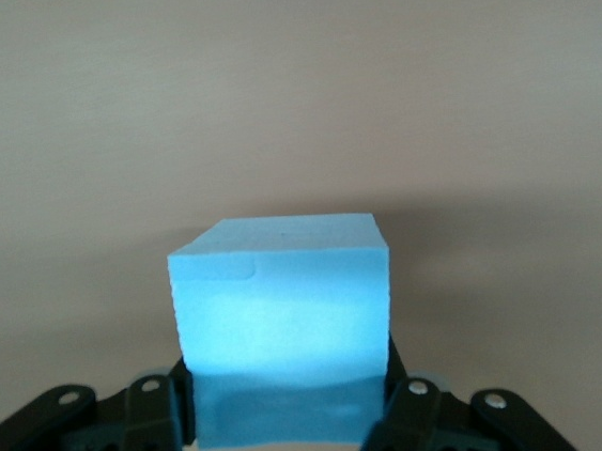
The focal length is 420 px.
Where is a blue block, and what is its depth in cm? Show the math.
Pixel: (282, 296)
Opposite edges: (178, 333), (388, 327)
Size in the image = √((388 − 178)² + (333 − 327)²) = 210 px
Physical size ≈ 5.8 cm
Depth = focal length × physical size ÷ size in the image = 420 × 5.8 ÷ 210 = 11.6 cm
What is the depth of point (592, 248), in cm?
23.1
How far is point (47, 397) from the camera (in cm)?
10.6
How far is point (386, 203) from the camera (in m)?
0.220
